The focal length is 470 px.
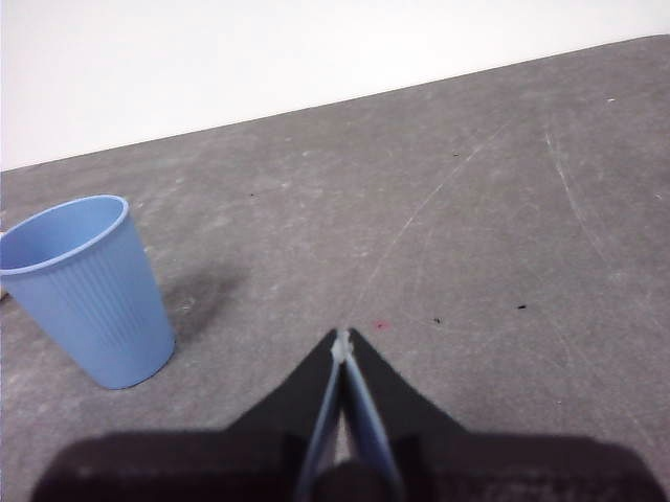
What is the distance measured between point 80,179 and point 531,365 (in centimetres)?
65.1

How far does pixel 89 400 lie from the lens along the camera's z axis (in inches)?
12.01

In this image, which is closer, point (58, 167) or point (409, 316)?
point (409, 316)

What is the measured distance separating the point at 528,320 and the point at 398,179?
225 mm

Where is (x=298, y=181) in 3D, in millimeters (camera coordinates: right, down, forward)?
(-49, -74, 514)

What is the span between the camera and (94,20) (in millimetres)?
665

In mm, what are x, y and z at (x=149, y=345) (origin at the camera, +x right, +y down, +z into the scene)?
(-124, 61, 301)

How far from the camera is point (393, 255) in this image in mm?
365

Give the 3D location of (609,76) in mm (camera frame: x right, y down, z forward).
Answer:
(326, -212, 580)

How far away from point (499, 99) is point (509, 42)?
0.509 feet

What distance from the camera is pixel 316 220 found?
1.433 ft

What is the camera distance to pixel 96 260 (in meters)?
0.257

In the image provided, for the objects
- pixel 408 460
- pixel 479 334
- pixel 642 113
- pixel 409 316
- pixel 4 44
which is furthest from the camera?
pixel 4 44

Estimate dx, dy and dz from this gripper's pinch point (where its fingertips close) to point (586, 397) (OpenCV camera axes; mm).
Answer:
(120, 48, 101)

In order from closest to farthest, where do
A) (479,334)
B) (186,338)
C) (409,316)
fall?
(479,334)
(409,316)
(186,338)

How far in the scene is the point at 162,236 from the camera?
1.550 ft

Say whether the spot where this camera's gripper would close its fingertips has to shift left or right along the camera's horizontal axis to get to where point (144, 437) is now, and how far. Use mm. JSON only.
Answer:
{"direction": "left", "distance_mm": 23}

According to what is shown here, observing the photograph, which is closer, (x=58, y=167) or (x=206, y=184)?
(x=206, y=184)

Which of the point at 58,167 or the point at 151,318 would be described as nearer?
the point at 151,318

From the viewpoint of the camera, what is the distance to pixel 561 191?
0.390 metres

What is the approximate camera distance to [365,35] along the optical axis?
2.234 feet

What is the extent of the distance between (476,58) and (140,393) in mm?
637

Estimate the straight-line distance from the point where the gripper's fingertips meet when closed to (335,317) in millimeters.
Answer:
189

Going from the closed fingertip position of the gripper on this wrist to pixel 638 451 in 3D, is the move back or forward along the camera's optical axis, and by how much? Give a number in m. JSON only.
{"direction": "forward", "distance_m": 0.075}

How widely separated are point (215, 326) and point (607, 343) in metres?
0.250

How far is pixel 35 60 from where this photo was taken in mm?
694

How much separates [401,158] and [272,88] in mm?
310
